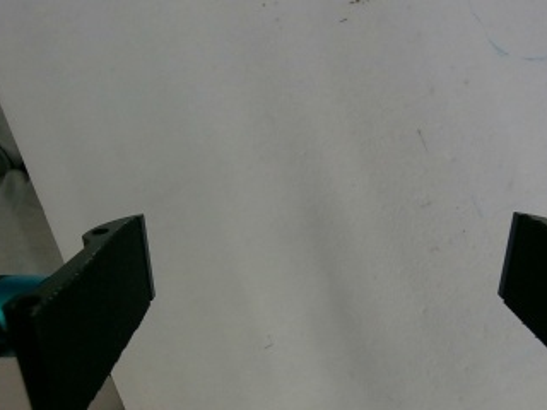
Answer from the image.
the spot at pixel column 395, row 311-to-spot at pixel column 38, row 204 depth gap: 14.9 cm.
the spot at pixel column 532, row 322-to-spot at pixel column 241, row 393 depth gap: 14.2 cm.
the spot at pixel column 448, row 147 distance from viewpoint: 22.2 cm.
distance from the bare white table cover seen at column 308, row 128 to the spot at pixel column 395, row 311: 12.3 cm.
the bare white table cover seen at column 308, row 128 z-depth: 22.9 cm.
the spot at pixel column 404, row 53 depth from viewpoint: 22.6 cm.
camera range to the spot at pixel column 477, row 120: 22.2 cm.
